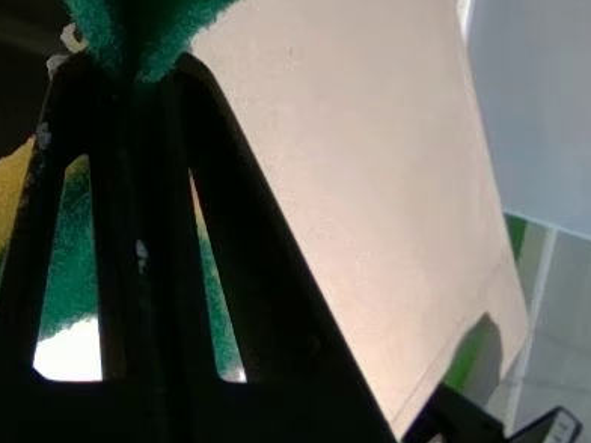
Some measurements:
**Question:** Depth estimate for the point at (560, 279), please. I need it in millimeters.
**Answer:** 1167 mm

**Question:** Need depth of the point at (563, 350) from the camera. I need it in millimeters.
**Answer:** 1204 mm

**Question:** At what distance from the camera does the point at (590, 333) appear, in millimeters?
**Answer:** 1180 mm

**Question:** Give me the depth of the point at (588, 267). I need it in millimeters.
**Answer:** 1141 mm

